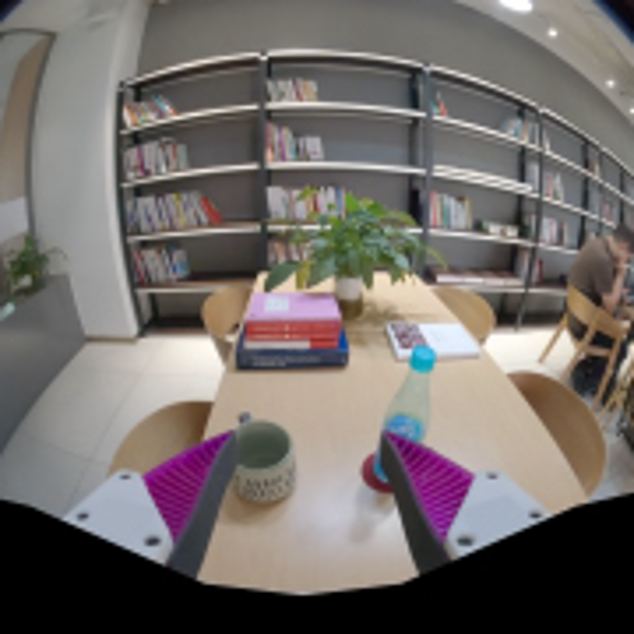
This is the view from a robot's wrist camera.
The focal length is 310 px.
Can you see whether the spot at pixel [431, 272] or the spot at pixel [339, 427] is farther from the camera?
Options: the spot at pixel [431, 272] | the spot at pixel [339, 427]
the spot at pixel [431, 272]

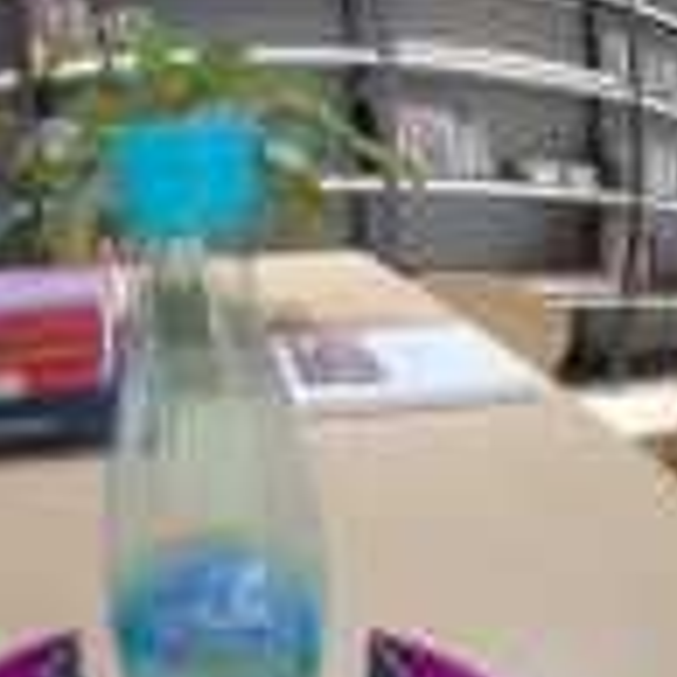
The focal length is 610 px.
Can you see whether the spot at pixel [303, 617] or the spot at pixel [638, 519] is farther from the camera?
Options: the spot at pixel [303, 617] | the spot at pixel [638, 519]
the spot at pixel [638, 519]

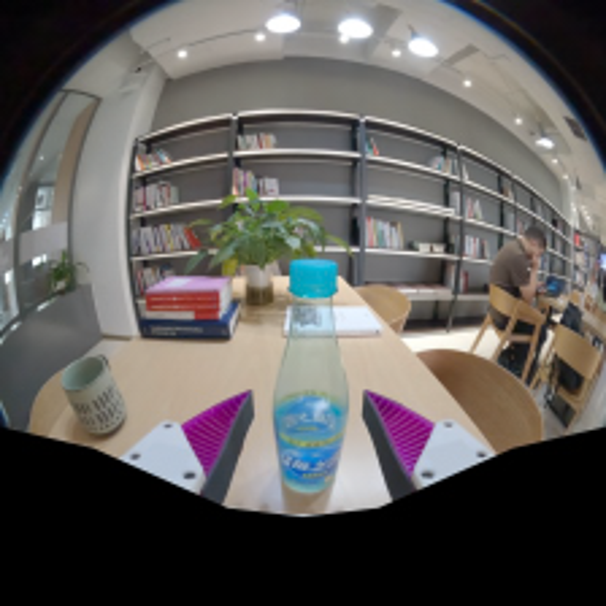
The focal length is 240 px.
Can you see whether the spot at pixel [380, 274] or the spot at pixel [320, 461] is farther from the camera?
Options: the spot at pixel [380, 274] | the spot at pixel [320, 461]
the spot at pixel [380, 274]

